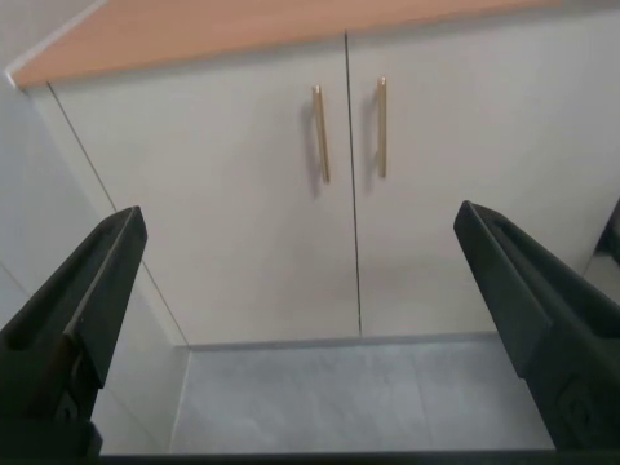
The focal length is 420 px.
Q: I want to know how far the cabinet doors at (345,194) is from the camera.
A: 0.671 metres.
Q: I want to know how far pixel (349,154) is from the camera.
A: 0.621 metres.
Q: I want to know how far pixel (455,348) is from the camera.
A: 1.013 metres.
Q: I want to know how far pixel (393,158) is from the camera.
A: 0.628 metres.
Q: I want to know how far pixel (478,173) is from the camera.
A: 0.653 metres.
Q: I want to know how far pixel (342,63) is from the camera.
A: 0.528 metres.
